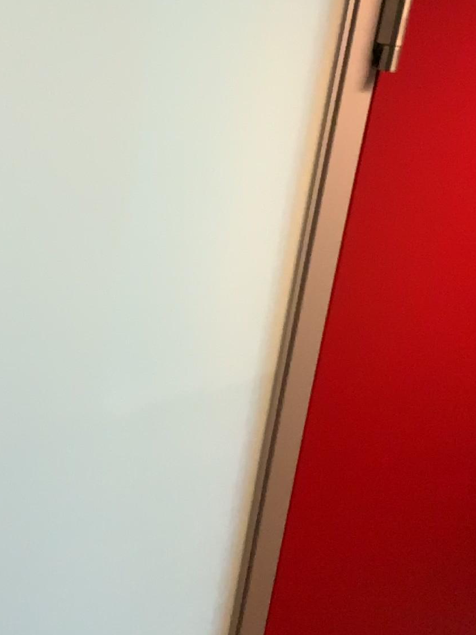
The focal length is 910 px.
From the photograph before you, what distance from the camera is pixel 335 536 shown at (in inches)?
47.7

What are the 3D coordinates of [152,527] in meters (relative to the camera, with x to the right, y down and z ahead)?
(-0.09, 0.21, 0.94)

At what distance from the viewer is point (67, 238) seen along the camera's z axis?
28.2 inches

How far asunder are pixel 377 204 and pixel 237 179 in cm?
22

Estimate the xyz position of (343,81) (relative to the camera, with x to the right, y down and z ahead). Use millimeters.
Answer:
(103, -230, 880)

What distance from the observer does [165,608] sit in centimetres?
100

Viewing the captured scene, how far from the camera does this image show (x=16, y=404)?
29.3 inches

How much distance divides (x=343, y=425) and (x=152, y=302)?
39 cm

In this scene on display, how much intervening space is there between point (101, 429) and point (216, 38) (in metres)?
0.36

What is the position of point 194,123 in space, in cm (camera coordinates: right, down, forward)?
(-4, -17, 77)

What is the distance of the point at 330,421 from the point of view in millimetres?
1093

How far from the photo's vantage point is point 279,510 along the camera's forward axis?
42.6 inches

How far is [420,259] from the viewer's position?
111cm

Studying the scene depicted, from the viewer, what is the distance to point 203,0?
2.37 ft

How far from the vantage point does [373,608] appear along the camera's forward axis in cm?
138
